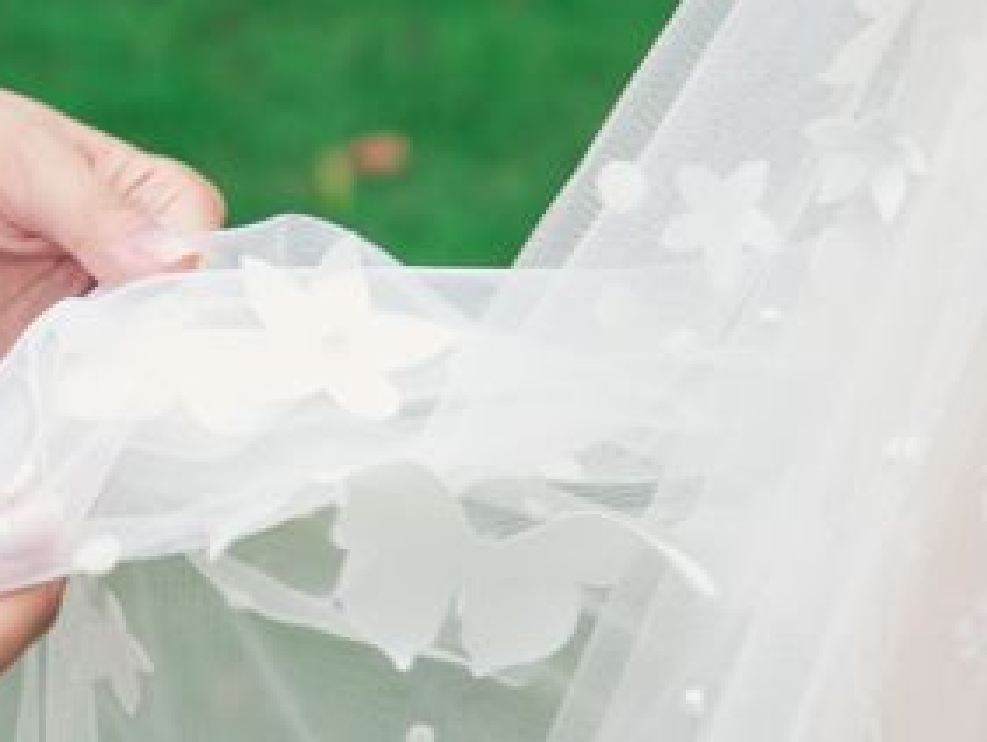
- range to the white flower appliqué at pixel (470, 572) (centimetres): 110.8
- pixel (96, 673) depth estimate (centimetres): 115.8
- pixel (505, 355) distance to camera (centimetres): 110.8
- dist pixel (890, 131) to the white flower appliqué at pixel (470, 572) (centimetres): 13.3
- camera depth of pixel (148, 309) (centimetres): 115.6
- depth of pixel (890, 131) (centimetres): 106.5
